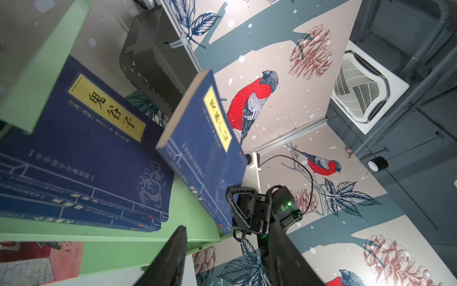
How far must the end effector move forward until its tips are level with the angled navy book seen at 199,147 in centimeters? Use a full sentence.
Answer: In the pointing direction, the distance still to close between the jaws and the angled navy book seen at 199,147 is 9.2 cm.
How far must the end effector move forward until its tips are level with the yellow label seen at 84,90 in centimeters? Use a full sentence.
Answer: In the pointing direction, the distance still to close between the jaws and the yellow label seen at 84,90 is 11.5 cm.
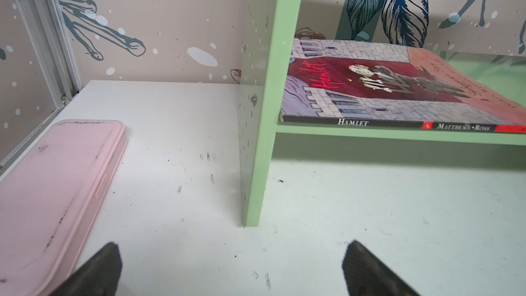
How far must the end effector move forward until its tips are level with the pink case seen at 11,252 in centimeters? Use a full sentence.
Answer: In the pointing direction, the distance still to close between the jaws and the pink case is 4.7 cm.
How far must the end effector move forward until its tips are level with the cover seen at 354,84 in centimeters? Use a full sentence.
Answer: In the pointing direction, the distance still to close between the jaws and the cover seen at 354,84 is 12.1 cm.
